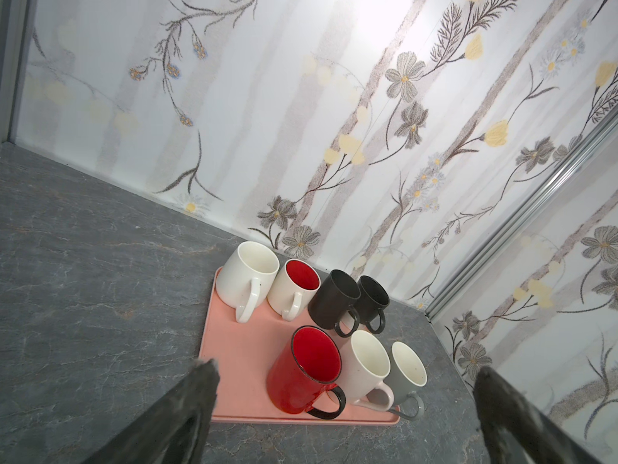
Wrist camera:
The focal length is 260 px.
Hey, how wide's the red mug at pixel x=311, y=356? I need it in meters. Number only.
0.106
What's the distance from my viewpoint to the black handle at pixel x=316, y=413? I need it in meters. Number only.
0.385
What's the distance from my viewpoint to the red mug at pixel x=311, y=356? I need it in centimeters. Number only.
42.3
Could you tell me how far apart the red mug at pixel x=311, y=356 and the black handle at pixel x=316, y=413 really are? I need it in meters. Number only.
0.073
